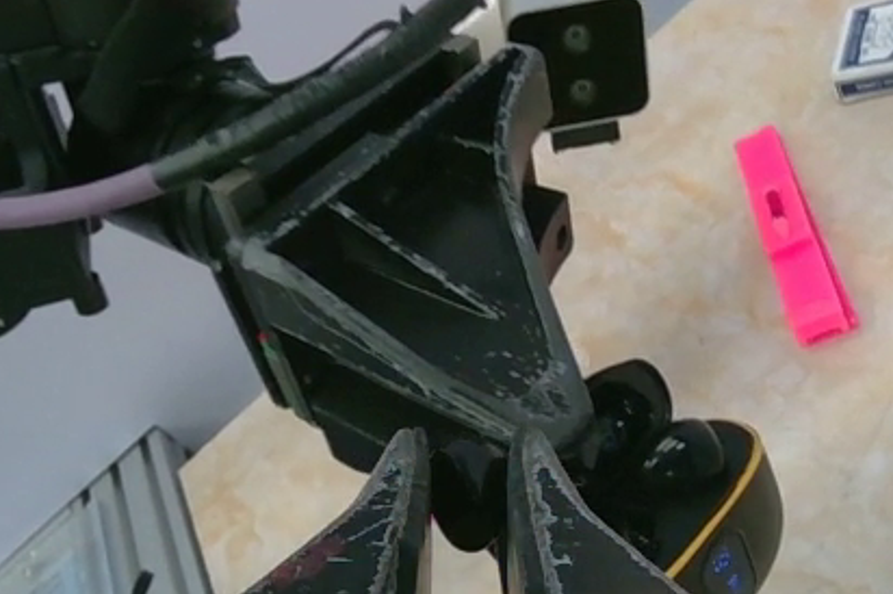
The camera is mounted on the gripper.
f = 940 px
open gripper how much for the tiny black earbud located at 683,458?
Answer:
1.6 cm
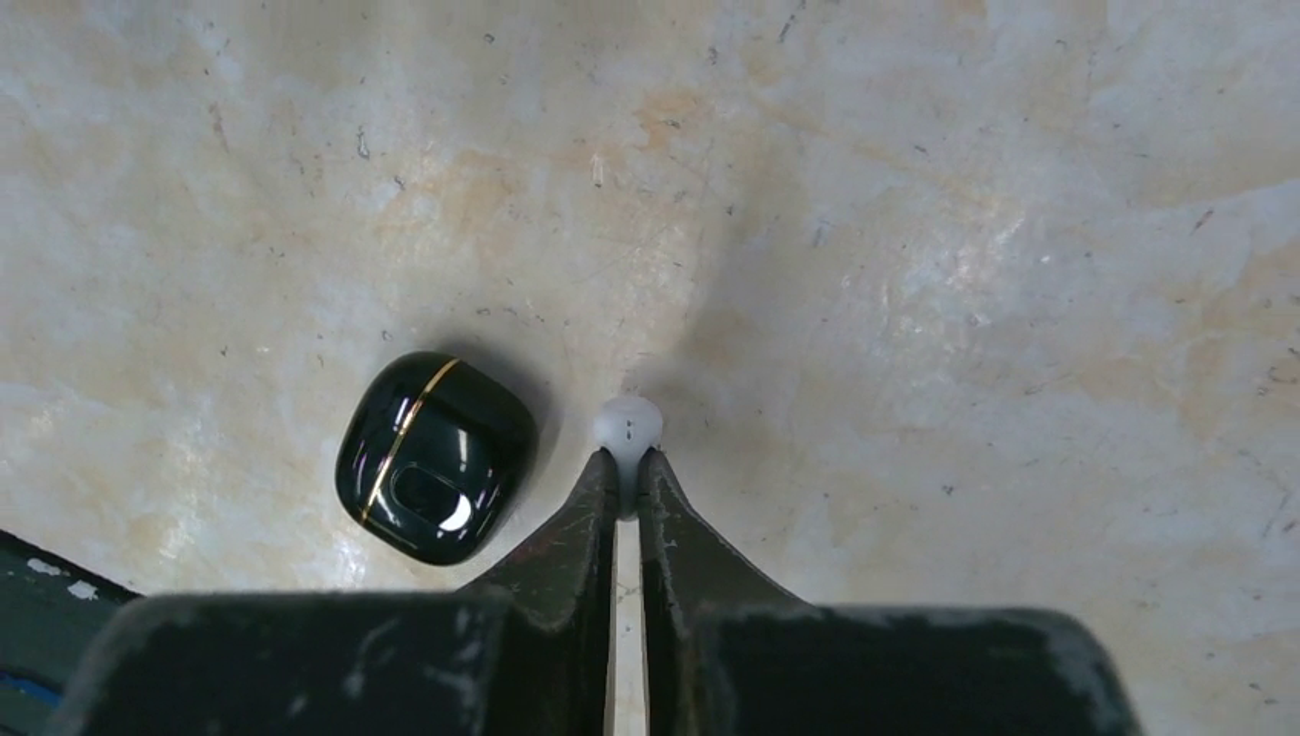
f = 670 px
open gripper how much for the glossy black rounded charging case?
Answer:
4.3 cm
